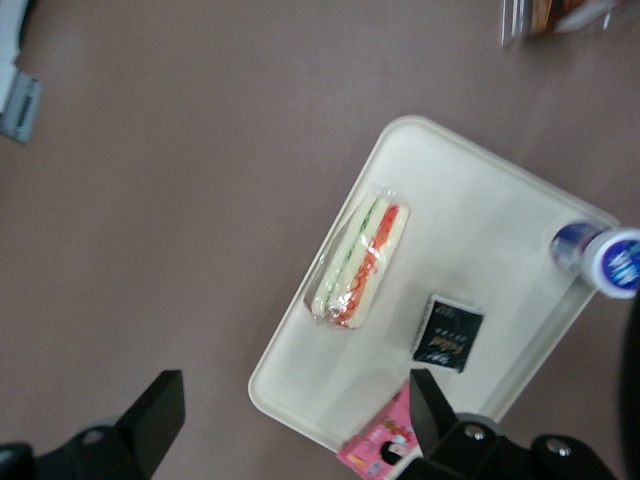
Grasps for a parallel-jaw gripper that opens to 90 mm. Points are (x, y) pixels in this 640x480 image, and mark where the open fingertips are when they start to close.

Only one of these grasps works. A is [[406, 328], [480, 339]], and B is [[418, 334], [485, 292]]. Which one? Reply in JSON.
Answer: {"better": "A", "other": "finger_hits_object"}

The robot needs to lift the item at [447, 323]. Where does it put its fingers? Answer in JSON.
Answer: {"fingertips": [[410, 318], [479, 339]]}

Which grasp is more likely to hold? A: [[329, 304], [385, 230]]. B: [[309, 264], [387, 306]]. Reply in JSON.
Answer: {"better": "B", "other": "finger_hits_object"}

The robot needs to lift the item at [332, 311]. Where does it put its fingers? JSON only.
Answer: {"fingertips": [[307, 258], [398, 291]]}

